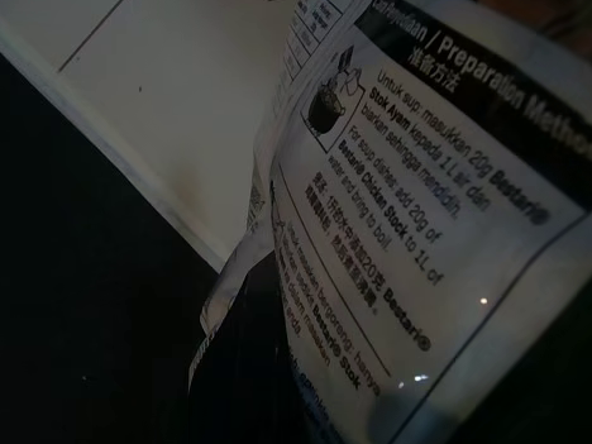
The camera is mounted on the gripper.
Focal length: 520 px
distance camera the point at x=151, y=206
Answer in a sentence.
From where the picture was taken, the point at x=151, y=206 is about 25.7 in away.

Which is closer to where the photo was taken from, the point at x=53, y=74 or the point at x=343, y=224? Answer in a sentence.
Looking at the point at x=53, y=74 and the point at x=343, y=224, what sits nearer the lens is the point at x=343, y=224.

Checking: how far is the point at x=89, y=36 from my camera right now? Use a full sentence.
The distance between the camera and the point at x=89, y=36 comes out to 25.4 in.

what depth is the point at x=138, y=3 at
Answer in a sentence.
The photo places the point at x=138, y=3 at a depth of 24.7 in.

